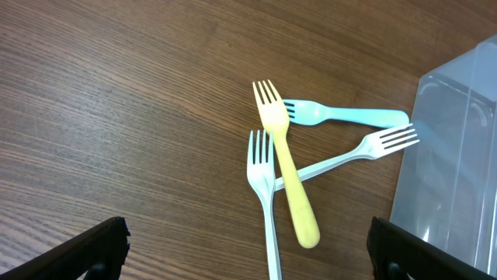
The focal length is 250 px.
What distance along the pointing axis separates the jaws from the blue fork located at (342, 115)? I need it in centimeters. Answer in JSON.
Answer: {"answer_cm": 17}
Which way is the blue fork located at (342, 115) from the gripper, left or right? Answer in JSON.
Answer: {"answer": "right"}
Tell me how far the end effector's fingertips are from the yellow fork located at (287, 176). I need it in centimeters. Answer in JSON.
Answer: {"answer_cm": 14}
